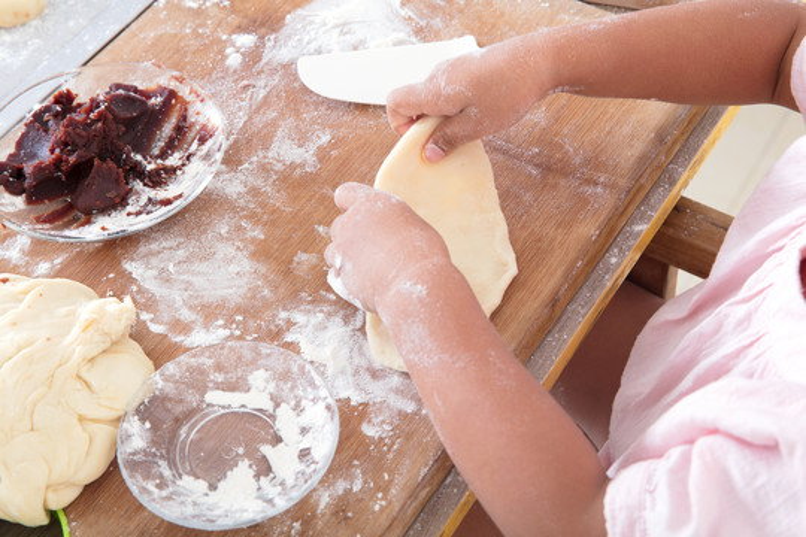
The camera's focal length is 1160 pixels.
The true width of the clear glass bowl @ <227, 436> is 0.13 m.
A grasp on the pale dough @ <453, 220> requires a jaw opening of about 0.08 m.
The white plastic scraper appears at a camera distance of 0.84 m.
The longest measurement of the white plastic scraper is around 0.13 m.
Along the camera's viewing axis, the clear glass bowl @ <227, 436> is 0.68 m out.
From the pale dough @ <453, 220> to the clear glass bowl @ <227, 436> it is 0.20 m.
